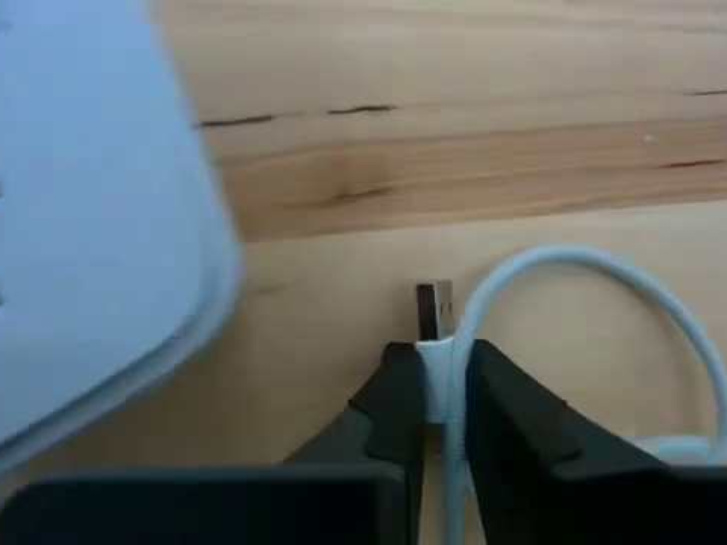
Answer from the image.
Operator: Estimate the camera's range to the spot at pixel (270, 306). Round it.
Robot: About 10 centimeters from the camera.
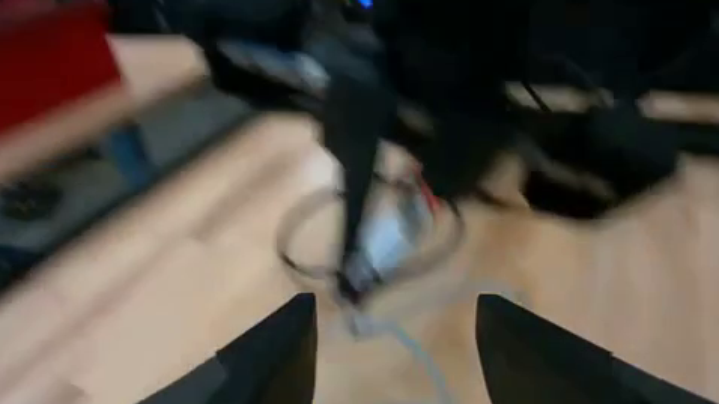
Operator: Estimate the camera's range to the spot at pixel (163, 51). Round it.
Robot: About 155 centimeters from the camera.
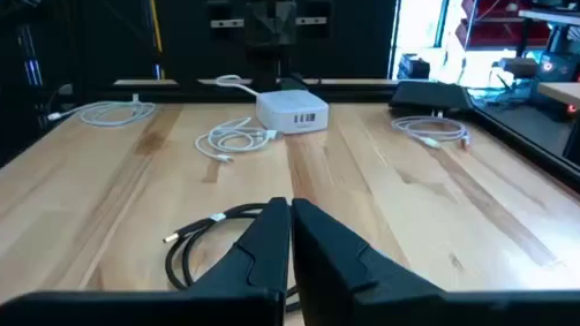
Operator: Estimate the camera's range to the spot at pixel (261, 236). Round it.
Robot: About 8 centimeters from the camera.
